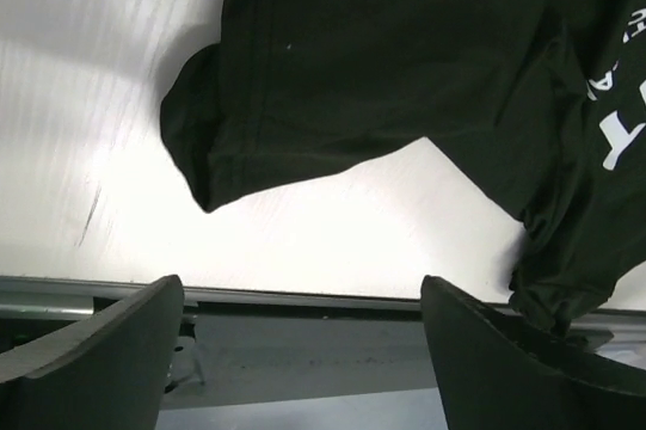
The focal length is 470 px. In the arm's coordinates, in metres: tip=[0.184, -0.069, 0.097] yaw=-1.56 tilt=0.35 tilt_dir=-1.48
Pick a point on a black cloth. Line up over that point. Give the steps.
Black cloth: pixel (364, 47)
Going straight down, the gripper lands at: (232, 158)
Gap right in the image ~ 0.052 m
Gap up in the image ~ 0.043 m
Image right, in the arm's axes = (cos(yaw), sin(yaw)) = (cos(-1.56), sin(-1.56)) = (0.011, -1.000)
Image up, in the arm's axes = (-sin(yaw), cos(yaw)) = (1.000, 0.011)
Move = gap right * image right + gap up * image up = 0.052 * (0.011, -1.000) + 0.043 * (1.000, 0.011) = (0.044, -0.052) m
New position = tip + move = (0.184, -0.069) + (0.044, -0.052) = (0.228, -0.121) m
Distance to move = sqrt(0.044**2 + (-0.052)**2) = 0.068 m
Lined up to begin with (within 0.02 m)? 0.068 >= 0.02, so no
